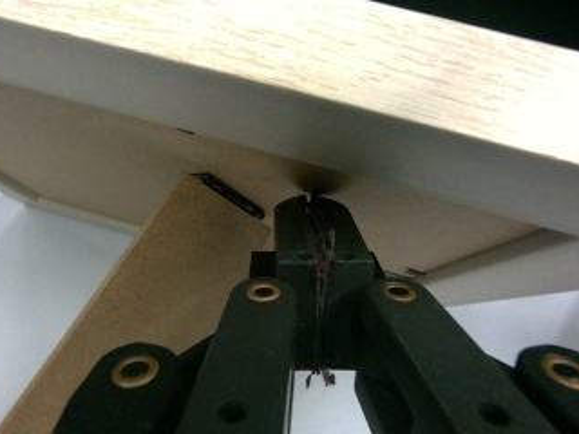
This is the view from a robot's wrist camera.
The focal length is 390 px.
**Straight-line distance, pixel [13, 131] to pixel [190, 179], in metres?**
Roughly 0.080 m in a straight line.

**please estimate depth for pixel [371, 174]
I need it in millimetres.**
79 mm or so.

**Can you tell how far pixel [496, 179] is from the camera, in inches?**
Pixel [496, 179] sits about 2.8 in away.

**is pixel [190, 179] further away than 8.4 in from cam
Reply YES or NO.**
NO

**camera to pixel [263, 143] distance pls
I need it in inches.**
Roughly 3.1 in.

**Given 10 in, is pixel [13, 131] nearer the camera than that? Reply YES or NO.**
YES

